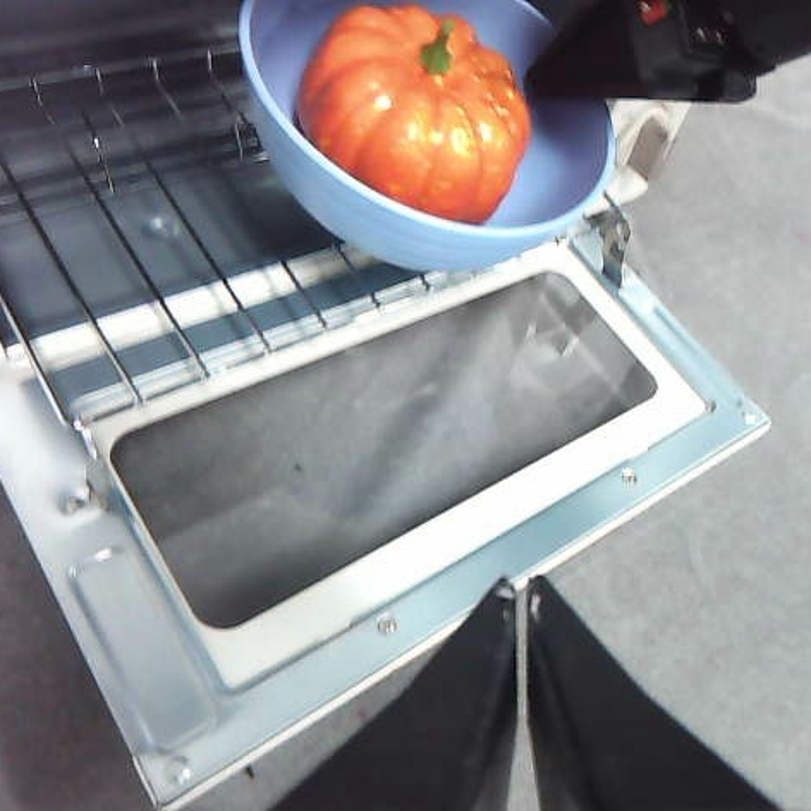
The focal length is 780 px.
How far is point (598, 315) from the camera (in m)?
0.437
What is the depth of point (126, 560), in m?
0.268
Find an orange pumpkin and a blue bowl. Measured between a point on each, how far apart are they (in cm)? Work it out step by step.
Orange pumpkin: at (409, 102), depth ≈ 27.2 cm
Blue bowl: at (566, 167), depth ≈ 33.2 cm
Difference in the image plane ≈ 5.8 cm
Depth difference = 33.2 - 27.2 = 6.0 cm
Distance = √(difference in the image plane² + depth difference²) = √(5.8² + 6.0²) = 8.3 cm
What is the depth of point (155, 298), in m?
0.343
